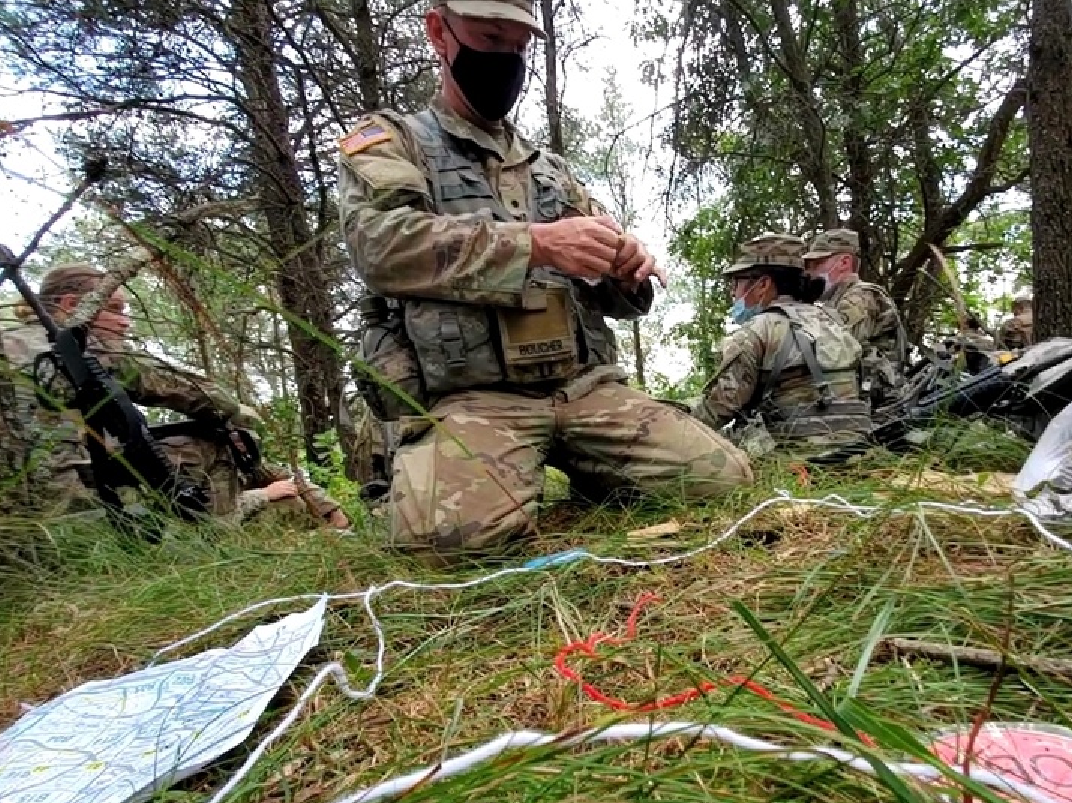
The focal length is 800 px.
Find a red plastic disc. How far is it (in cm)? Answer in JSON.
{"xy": [1039, 763], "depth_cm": 55.1}
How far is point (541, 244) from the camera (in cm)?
114.7
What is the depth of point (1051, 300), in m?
1.94
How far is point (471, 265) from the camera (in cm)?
113.7
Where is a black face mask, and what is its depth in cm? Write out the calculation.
Position in the image: (488, 80)
Edge pixels: (446, 24), (512, 110)
Size in pixels = sqrt((512 - 446)^2 + (110 - 24)^2) = 108 px
Actual size ≈ 18.0 cm
Distance = focal length * actual size / size in pixels = 800 * 18.0 / 108 = 133.3 cm
